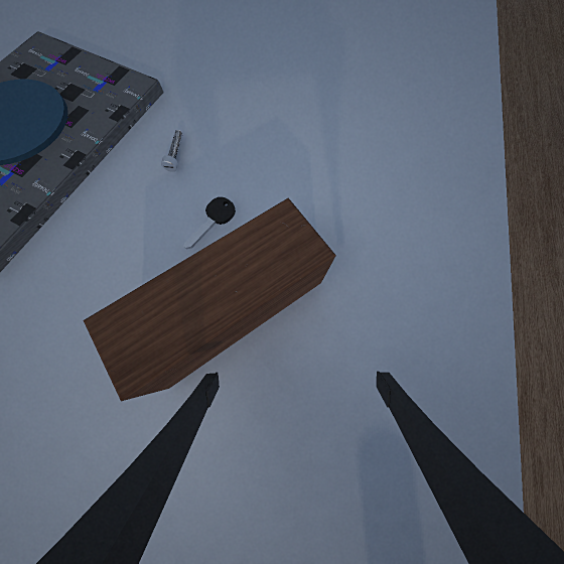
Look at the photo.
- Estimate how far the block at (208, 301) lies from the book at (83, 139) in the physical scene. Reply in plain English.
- Straight line: 190 mm.
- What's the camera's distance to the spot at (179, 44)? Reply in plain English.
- Close to 245 mm.
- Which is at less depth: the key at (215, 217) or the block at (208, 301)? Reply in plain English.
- The block is closer to the camera.
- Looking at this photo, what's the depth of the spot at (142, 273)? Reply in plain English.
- The spot at (142, 273) sits about 174 mm away.
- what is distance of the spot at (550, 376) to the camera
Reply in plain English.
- 817 mm.
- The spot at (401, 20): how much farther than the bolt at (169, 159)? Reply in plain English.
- Something like 69 mm.
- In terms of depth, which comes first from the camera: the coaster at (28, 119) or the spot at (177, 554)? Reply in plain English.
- Looks like the spot at (177, 554).
